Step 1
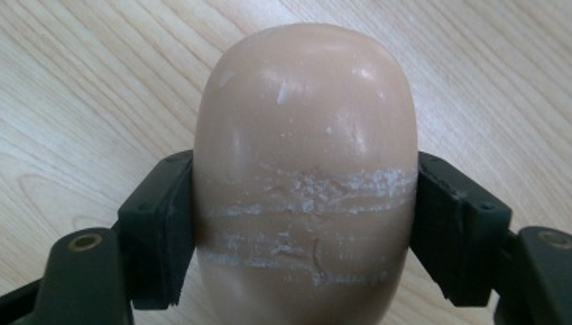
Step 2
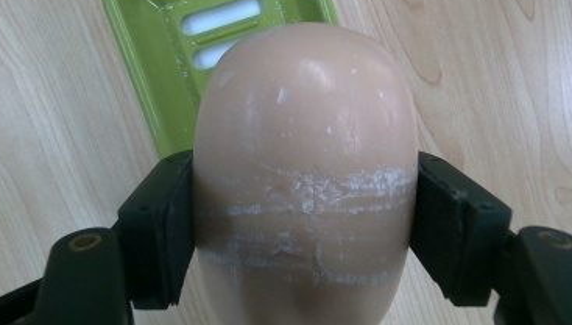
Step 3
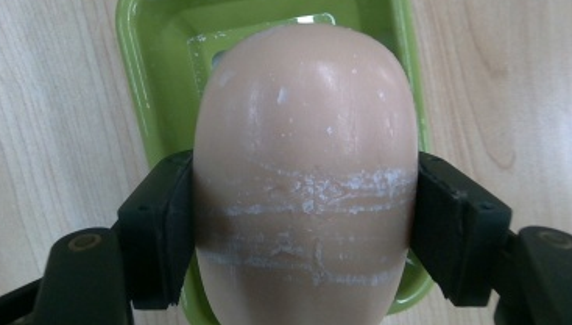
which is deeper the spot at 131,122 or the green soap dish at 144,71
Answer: spot at 131,122
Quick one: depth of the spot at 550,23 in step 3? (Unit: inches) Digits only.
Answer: 6.0
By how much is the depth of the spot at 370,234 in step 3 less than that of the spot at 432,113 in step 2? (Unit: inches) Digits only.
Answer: 4.4
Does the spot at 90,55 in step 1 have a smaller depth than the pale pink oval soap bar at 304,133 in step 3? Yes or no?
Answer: No
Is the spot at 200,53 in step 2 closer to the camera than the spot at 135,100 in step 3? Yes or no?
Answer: No
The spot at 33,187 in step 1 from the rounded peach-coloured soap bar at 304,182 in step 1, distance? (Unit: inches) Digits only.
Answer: 5.5
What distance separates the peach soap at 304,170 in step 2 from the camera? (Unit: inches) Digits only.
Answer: 2.9
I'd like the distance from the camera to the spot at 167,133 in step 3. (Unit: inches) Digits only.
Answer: 4.6
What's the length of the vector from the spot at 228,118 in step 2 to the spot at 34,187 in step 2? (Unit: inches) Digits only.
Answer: 6.1
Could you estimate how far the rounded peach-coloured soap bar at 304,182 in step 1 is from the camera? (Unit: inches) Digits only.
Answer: 3.0
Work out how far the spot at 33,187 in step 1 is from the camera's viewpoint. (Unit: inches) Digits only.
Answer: 5.9
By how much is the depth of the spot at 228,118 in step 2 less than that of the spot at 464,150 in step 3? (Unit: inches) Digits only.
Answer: 3.0
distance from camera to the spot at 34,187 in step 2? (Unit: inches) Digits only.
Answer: 6.9
